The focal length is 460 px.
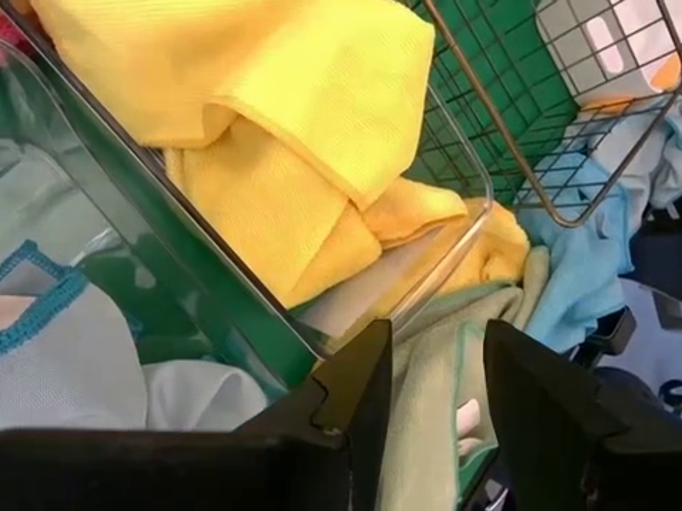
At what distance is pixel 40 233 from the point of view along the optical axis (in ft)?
0.892

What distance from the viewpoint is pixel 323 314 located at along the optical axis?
0.982 feet

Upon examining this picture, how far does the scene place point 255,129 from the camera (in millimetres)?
226

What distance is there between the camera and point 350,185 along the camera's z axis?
23.7 centimetres

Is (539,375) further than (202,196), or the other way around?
(202,196)

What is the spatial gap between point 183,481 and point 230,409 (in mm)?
233

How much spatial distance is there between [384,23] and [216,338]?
0.213 m

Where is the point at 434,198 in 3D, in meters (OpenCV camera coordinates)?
(0.057, -0.035, 0.274)

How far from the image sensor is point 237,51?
220mm

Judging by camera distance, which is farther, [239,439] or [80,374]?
[80,374]

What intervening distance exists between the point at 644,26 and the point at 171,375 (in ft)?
1.497

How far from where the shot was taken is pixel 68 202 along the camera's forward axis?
27.8 centimetres

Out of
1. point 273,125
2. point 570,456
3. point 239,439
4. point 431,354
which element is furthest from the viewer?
point 431,354

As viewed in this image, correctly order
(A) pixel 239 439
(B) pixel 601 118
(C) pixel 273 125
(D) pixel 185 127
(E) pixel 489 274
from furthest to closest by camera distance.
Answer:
(B) pixel 601 118 > (E) pixel 489 274 > (D) pixel 185 127 > (C) pixel 273 125 > (A) pixel 239 439

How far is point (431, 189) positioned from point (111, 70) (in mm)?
175

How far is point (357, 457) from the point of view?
0.213 feet

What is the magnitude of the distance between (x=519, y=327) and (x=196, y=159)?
0.269m

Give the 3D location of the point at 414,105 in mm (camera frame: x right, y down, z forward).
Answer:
(40, -80, 244)

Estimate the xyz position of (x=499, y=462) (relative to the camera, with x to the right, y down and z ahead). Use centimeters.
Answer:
(14.6, 19.1, 40.9)

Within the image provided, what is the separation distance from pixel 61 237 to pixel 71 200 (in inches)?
0.87

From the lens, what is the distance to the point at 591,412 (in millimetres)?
60

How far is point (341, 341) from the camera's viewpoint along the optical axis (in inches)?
11.22
